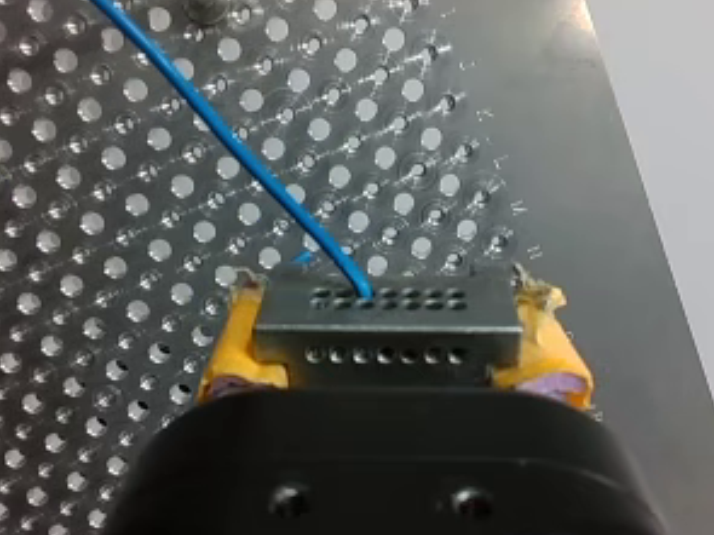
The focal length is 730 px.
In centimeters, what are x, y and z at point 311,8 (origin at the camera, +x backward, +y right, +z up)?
(-31.1, -1.9, 10.9)

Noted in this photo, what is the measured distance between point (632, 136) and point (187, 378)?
237mm

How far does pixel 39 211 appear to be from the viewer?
332mm

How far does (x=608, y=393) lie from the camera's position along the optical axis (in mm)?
343

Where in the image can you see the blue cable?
(221,131)

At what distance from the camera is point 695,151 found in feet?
1.119

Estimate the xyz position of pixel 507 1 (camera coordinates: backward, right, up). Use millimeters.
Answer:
(-307, 63, 112)

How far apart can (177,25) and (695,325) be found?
281 millimetres

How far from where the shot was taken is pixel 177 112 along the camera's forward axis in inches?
12.66

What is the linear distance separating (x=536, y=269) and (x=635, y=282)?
47 mm

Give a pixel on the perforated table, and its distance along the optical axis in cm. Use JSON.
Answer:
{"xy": [20, 371], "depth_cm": 34.8}

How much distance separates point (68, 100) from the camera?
0.321m

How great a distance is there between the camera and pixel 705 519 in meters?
0.357

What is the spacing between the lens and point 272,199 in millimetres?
328

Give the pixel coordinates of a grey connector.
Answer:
[383,318]

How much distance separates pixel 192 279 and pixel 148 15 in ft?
0.374

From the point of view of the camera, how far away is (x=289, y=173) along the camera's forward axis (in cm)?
32.6
